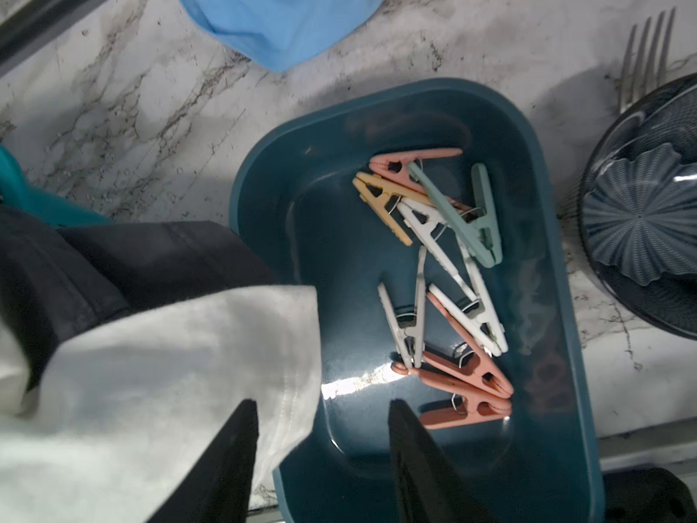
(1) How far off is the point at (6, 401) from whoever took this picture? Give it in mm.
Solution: About 97 millimetres from the camera.
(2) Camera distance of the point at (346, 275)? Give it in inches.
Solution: I'd estimate 8.8 inches.
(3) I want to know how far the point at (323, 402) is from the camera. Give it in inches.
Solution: Depth: 8.9 inches.
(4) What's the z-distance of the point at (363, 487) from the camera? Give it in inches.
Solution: 8.6 inches.
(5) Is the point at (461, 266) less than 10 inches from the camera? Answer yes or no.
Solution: Yes
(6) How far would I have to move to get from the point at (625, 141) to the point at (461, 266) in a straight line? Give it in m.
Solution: 0.105 metres
